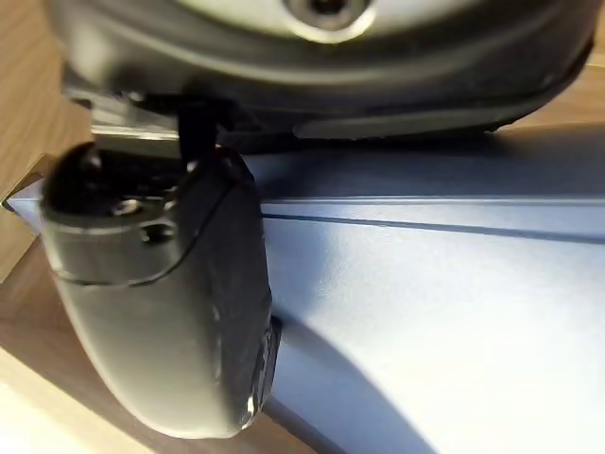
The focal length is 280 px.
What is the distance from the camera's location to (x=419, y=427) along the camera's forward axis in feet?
0.372

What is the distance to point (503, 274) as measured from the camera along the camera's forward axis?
0.213 feet

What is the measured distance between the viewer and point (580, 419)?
0.081 metres

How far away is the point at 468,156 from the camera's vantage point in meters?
0.068

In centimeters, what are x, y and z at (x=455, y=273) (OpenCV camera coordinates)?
(3.6, 1.0, 6.9)

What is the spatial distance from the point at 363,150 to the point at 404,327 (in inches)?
2.12

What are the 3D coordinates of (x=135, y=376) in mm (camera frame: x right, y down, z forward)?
(-38, 32, 63)

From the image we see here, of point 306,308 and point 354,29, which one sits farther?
point 306,308

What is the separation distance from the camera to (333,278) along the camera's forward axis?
0.086 meters

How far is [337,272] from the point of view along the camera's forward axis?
8.4 cm

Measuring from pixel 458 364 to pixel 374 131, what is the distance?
2.90 inches

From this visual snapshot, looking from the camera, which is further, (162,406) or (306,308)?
(306,308)

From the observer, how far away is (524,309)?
0.222 ft

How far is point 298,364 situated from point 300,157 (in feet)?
0.279

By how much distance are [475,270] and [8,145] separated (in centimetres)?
35.3

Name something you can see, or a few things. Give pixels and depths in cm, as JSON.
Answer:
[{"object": "blue cover", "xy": [435, 285], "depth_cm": 7.3}]

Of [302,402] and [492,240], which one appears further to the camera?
[302,402]

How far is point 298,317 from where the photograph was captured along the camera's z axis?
10.3 cm
